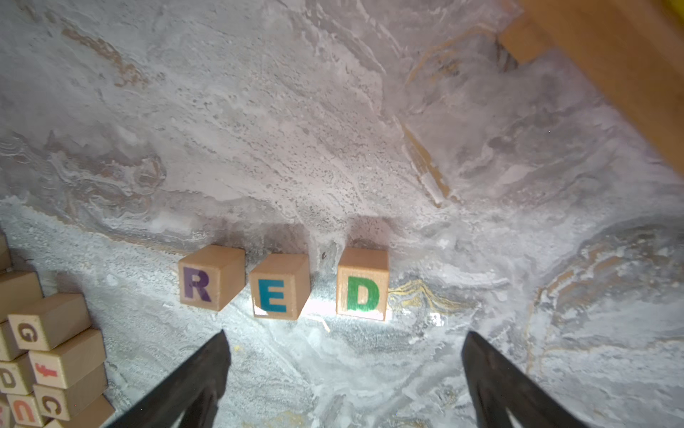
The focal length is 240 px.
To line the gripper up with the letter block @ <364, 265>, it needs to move 1.2 centimeters to the right.
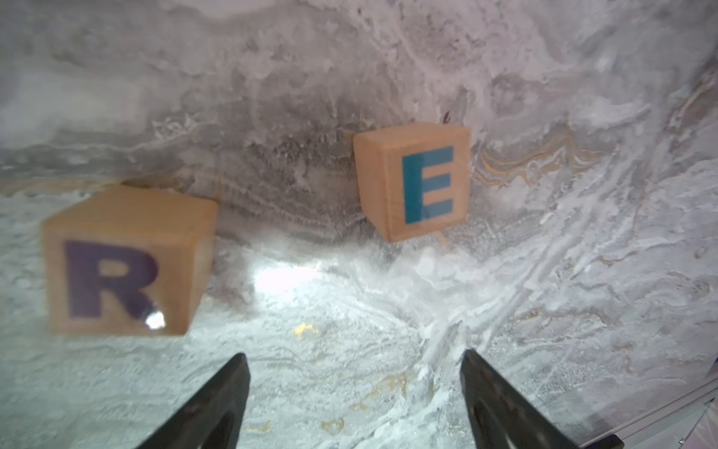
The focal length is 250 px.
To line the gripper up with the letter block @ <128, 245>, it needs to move 5.5 centimeters to the left.
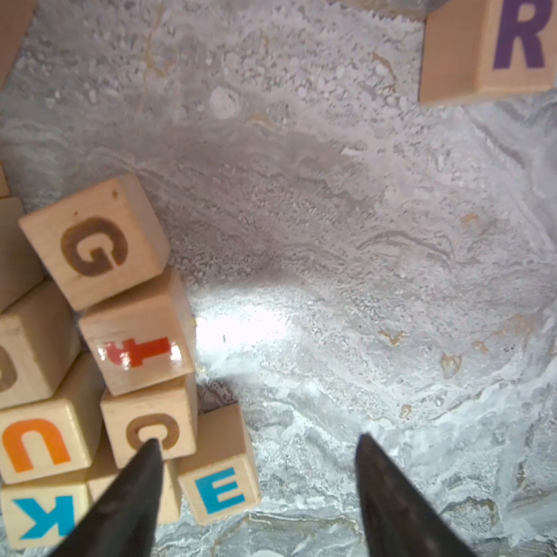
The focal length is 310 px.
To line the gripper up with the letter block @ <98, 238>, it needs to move 4.8 centimeters to the left.
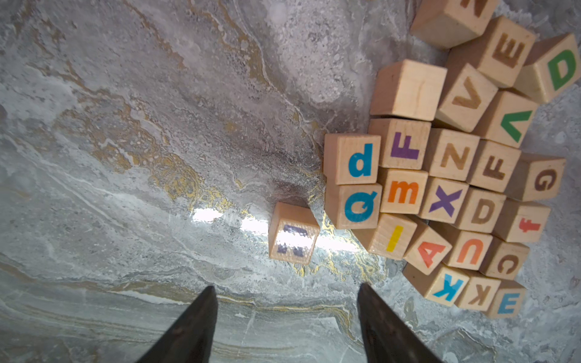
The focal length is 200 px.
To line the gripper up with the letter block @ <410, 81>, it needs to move 7.3 centimeters to the right.
